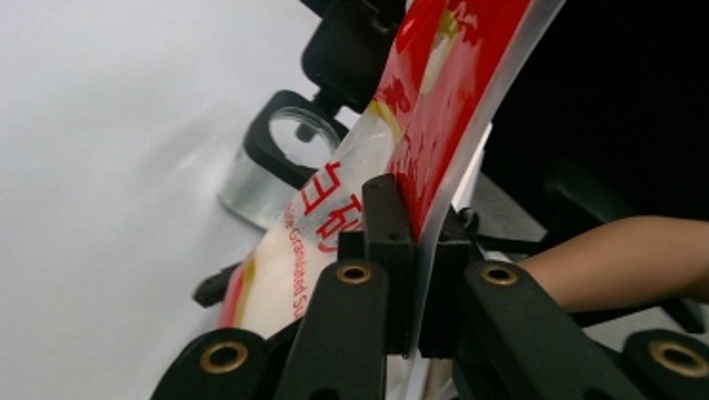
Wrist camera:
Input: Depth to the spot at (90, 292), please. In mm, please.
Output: Around 251 mm
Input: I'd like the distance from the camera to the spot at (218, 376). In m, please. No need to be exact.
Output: Around 0.05 m
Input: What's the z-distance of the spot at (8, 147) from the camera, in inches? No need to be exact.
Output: Around 11 in
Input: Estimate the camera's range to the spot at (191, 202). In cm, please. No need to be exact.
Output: Around 32 cm
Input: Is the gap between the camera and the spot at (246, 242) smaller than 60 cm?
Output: Yes
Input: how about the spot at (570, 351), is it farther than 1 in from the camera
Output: Yes
